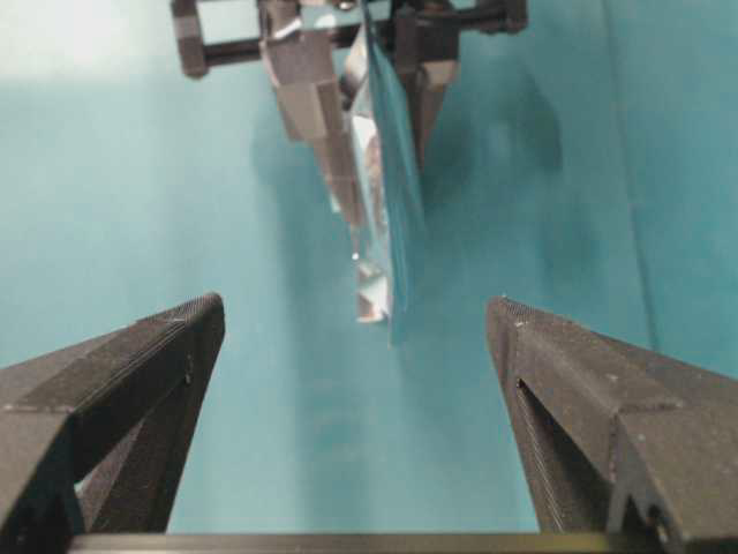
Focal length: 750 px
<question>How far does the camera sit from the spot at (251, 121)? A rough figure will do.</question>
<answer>approx. 40 cm</answer>
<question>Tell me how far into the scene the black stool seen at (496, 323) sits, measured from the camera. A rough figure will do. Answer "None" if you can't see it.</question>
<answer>None</answer>
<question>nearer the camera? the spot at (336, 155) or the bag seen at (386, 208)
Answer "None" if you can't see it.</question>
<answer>the bag seen at (386, 208)</answer>
